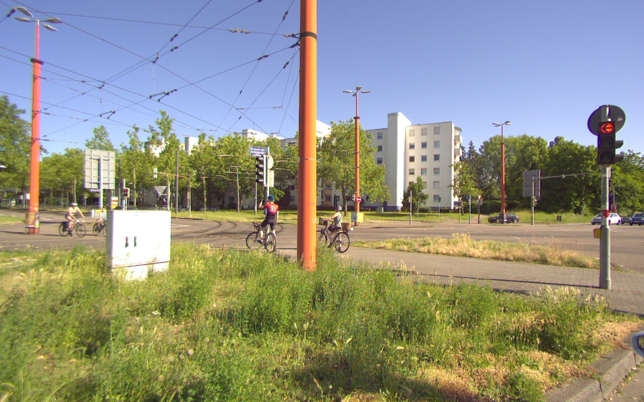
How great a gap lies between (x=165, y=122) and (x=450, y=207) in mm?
51230

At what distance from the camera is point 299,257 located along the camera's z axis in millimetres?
7563

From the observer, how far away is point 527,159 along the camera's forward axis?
242ft

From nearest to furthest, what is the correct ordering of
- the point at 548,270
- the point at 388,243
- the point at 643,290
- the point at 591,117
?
1. the point at 643,290
2. the point at 591,117
3. the point at 548,270
4. the point at 388,243

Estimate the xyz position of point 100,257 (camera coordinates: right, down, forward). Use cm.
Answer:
(-413, 101, 624)

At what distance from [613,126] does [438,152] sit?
67054 mm

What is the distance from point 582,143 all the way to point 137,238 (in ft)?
230

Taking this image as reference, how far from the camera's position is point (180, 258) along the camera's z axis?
28.5 ft

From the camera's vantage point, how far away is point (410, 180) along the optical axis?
61.7 m

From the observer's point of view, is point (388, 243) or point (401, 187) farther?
point (401, 187)

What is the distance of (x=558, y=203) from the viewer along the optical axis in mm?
58342

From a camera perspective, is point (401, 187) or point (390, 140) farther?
point (390, 140)

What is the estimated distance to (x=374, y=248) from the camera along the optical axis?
487 inches

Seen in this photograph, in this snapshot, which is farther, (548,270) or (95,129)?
(95,129)

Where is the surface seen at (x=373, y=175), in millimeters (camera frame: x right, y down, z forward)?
(8796, -4256, 56997)

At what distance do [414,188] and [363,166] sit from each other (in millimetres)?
11156

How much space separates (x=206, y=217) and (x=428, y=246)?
31.9m

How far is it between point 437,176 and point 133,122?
57.0 metres

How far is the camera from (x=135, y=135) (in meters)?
52.1

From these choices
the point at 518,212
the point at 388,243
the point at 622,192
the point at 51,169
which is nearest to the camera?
the point at 388,243

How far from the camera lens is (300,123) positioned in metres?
7.66

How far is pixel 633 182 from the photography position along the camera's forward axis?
59188 millimetres

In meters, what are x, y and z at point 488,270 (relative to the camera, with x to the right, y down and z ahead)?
(3.92, 1.57, 7.75)
